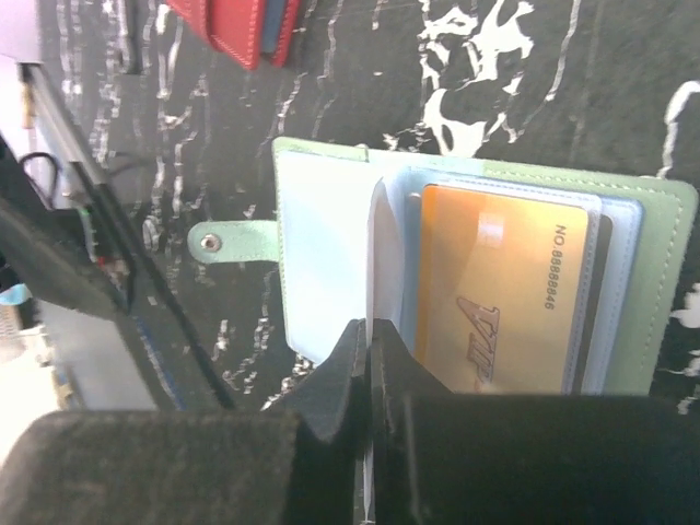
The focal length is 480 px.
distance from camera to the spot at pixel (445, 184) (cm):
14.6
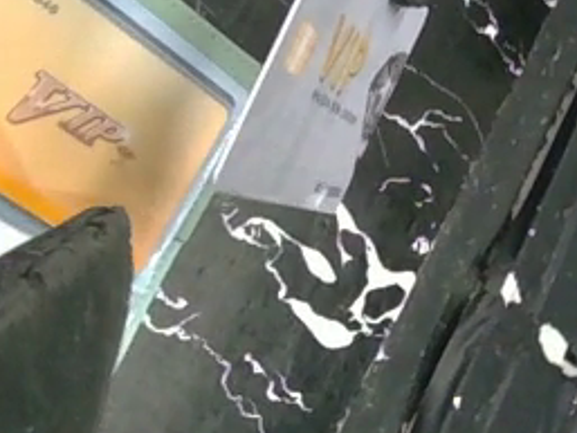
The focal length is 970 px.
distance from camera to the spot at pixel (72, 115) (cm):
25.9
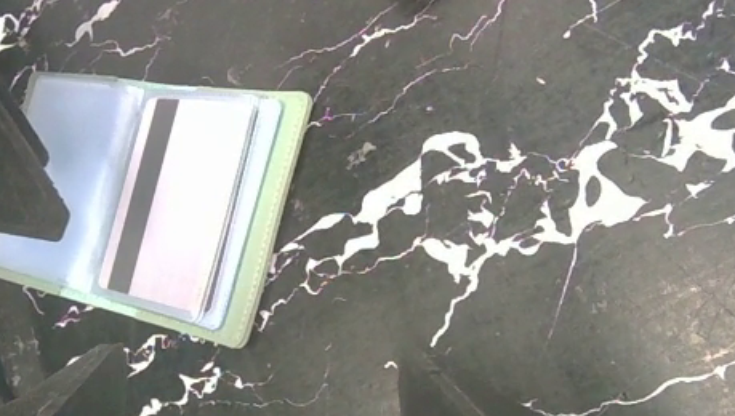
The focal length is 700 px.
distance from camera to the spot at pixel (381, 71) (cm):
27.4
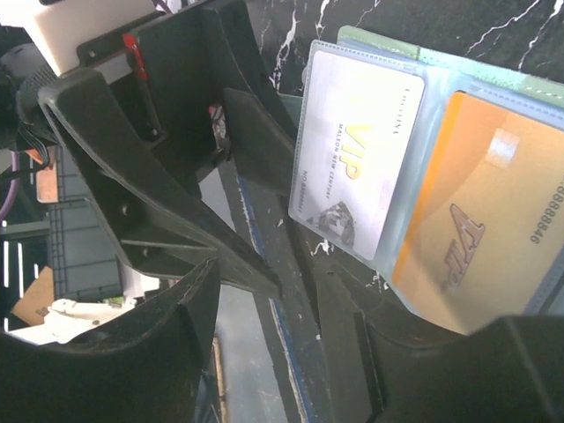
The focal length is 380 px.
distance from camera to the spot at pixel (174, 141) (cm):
19.4
